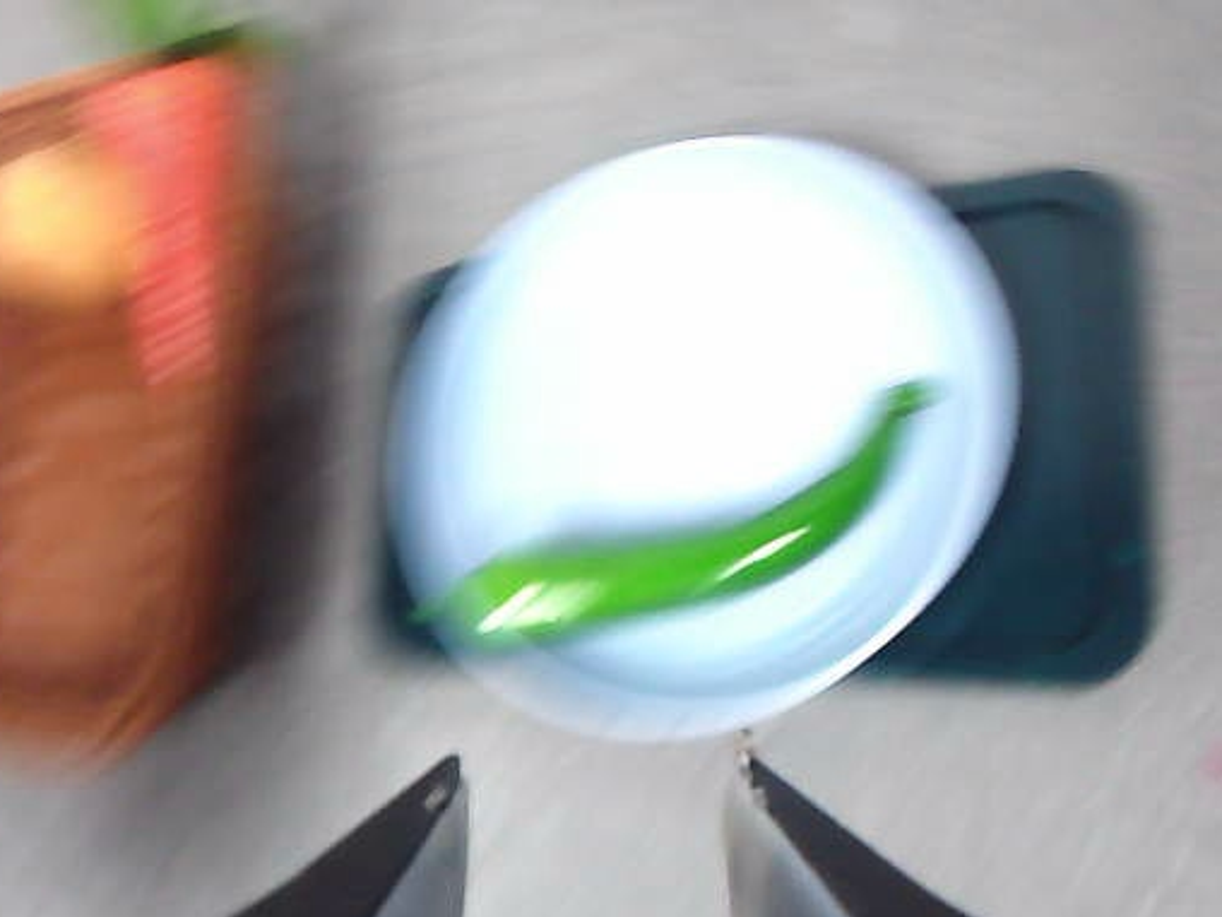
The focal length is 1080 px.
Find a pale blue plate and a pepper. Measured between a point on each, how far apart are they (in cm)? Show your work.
Pale blue plate: at (701, 290), depth ≈ 37.6 cm
Pepper: at (677, 549), depth ≈ 33.5 cm
Gap across the image ≈ 9.2 cm
Depth gap = 37.6 − 33.5 = 4.1 cm
Straight-line distance = √(gap across the image² + depth gap²) = √(9.2² + 4.1²) = 10.1 cm
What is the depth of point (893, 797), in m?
0.330
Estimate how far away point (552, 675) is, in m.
0.376
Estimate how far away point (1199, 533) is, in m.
0.309
